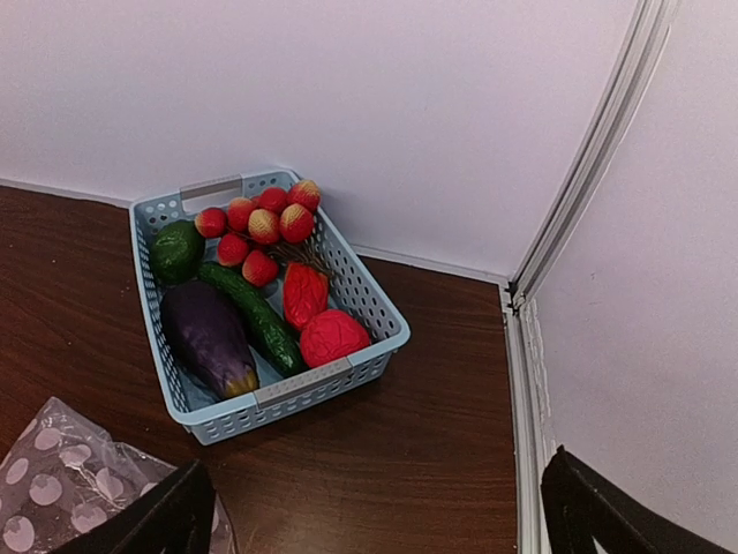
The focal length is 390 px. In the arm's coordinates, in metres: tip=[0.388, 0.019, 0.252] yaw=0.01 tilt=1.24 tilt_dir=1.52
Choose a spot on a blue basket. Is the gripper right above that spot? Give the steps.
Blue basket: pixel (211, 420)
Going straight down, the gripper lands: below the picture
Error right in the picture: about -0.094 m
Error up in the picture: about 0.082 m
Picture right, in the arm's axes = (cos(yaw), sin(yaw)) = (cos(0.01), sin(0.01)) = (1.000, 0.010)
Picture up, in the arm's axes = (-sin(yaw), cos(yaw)) = (-0.010, 1.000)
Move = error right * picture right + error up * picture up = -0.094 * (1.000, 0.010) + 0.082 * (-0.010, 1.000) = (-0.095, 0.081) m
New position = tip + move = (0.388, 0.019) + (-0.095, 0.081) = (0.293, 0.100) m
Length of the move = sqrt((-0.095)^2 + 0.081^2) = 0.125 m
Lined up (within 0.02 m)? 0.125 >= 0.02, so no
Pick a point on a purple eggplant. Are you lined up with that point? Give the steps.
Purple eggplant: pixel (201, 322)
Going straight down, the gripper lands: below the picture
Error right in the picture: about -0.129 m
Error up in the picture: about 0.176 m
Picture right, in the arm's axes = (cos(yaw), sin(yaw)) = (cos(0.01), sin(0.01)) = (1.000, 0.010)
Picture up, in the arm's axes = (-sin(yaw), cos(yaw)) = (-0.010, 1.000)
Move = error right * picture right + error up * picture up = -0.129 * (1.000, 0.010) + 0.176 * (-0.010, 1.000) = (-0.131, 0.175) m
New position = tip + move = (0.388, 0.019) + (-0.131, 0.175) = (0.257, 0.194) m
Length of the move = sqrt((-0.131)^2 + 0.175^2) = 0.219 m
Lined up (within 0.02 m)? 0.219 >= 0.02, so no
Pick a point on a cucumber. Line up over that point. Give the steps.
Cucumber: pixel (272, 341)
Going straight down, the gripper lands: below the picture
Error right in the picture: about -0.068 m
Error up in the picture: about 0.191 m
Picture right, in the arm's axes = (cos(yaw), sin(yaw)) = (cos(0.01), sin(0.01)) = (1.000, 0.010)
Picture up, in the arm's axes = (-sin(yaw), cos(yaw)) = (-0.010, 1.000)
Move = error right * picture right + error up * picture up = -0.068 * (1.000, 0.010) + 0.191 * (-0.010, 1.000) = (-0.070, 0.190) m
New position = tip + move = (0.388, 0.019) + (-0.070, 0.190) = (0.318, 0.209) m
Length of the move = sqrt((-0.070)^2 + 0.190^2) = 0.202 m
Lined up to begin with (within 0.02 m)? 0.202 >= 0.02, so no
